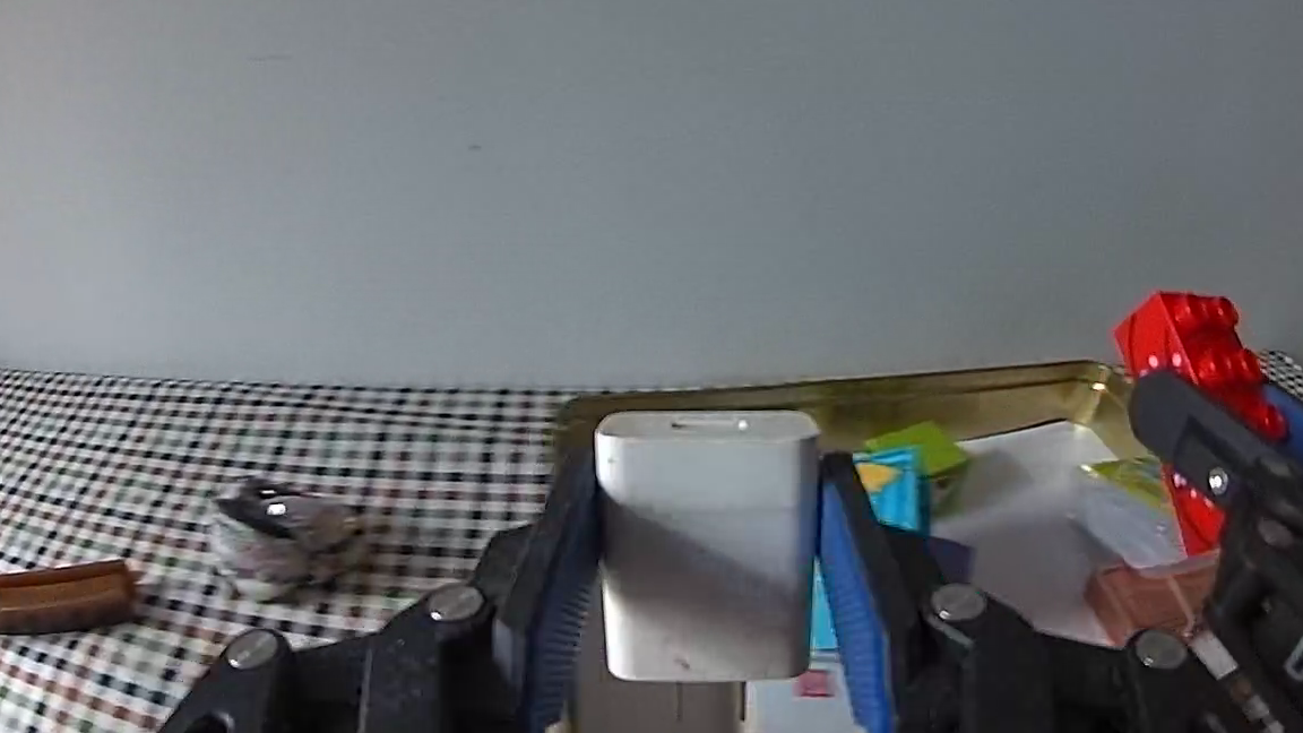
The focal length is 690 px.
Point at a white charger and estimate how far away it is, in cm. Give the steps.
Position in the image: (705, 543)
Endpoints: (605, 546), (814, 546)
Size in pixels = 814 − 605 = 209 px
True size ≈ 2.9 cm
Depth = focal length × true size / size in pixels = 690 × 2.9 / 209 = 9.6 cm
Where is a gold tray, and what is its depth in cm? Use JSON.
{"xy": [840, 402], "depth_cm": 28.4}
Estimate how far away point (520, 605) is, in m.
0.068
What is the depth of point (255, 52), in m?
0.258
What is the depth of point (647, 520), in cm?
9.1
